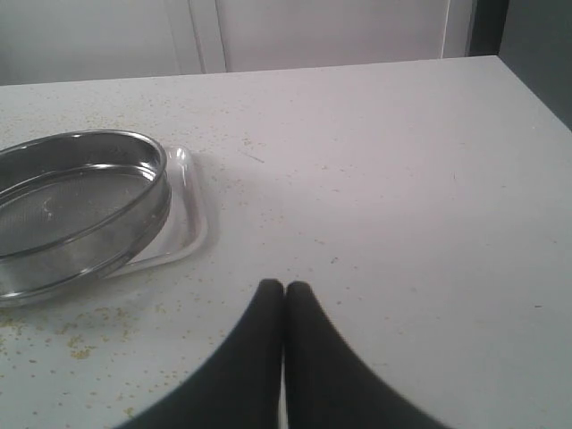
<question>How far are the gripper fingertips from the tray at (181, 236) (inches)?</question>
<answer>Looks like 11.3 inches.</answer>
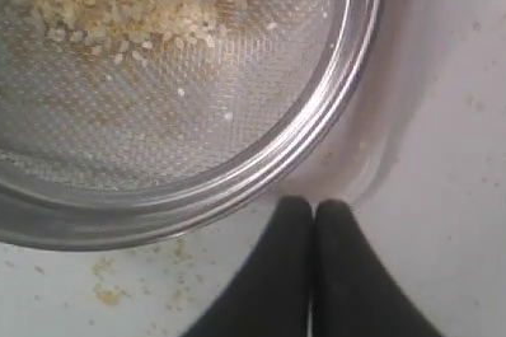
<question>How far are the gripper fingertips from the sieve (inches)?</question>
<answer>Looks like 7.1 inches.</answer>
